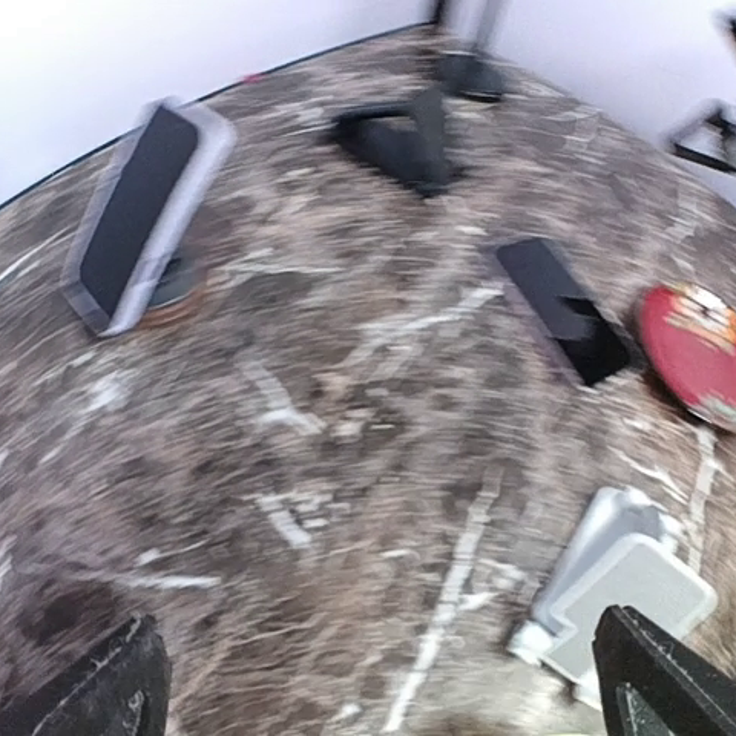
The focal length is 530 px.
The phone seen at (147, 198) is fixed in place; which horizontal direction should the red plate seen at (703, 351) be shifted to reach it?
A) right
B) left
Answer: B
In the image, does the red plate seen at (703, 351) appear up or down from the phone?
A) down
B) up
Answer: A
